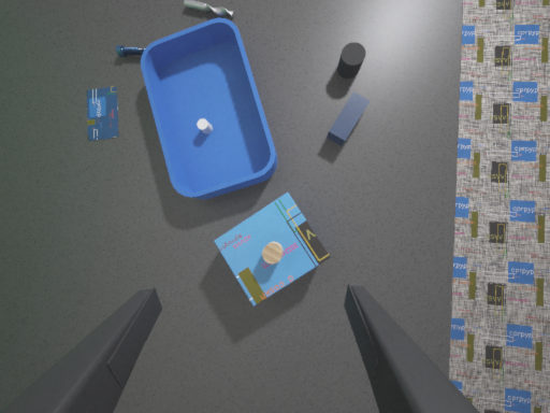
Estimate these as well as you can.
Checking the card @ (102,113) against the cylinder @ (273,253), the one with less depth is the cylinder.
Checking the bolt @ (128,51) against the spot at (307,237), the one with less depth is the spot at (307,237).
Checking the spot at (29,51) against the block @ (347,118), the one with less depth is the block @ (347,118).
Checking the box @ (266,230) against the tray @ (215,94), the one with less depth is the box.
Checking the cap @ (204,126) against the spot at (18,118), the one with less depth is the cap @ (204,126).
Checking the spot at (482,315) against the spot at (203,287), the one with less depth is the spot at (203,287).
